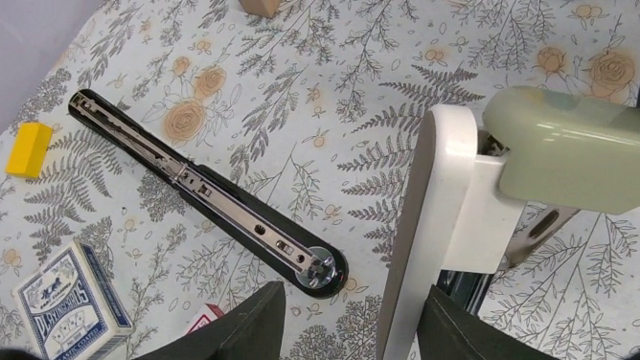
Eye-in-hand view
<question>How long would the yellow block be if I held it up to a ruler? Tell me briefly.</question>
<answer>0.054 meters or so.</answer>
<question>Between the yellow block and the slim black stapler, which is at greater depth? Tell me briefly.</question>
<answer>Farther: the yellow block</answer>
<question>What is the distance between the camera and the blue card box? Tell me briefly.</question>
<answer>0.303 meters from the camera.</answer>
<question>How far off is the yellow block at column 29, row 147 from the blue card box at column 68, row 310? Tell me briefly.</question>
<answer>That's roughly 0.170 meters.</answer>
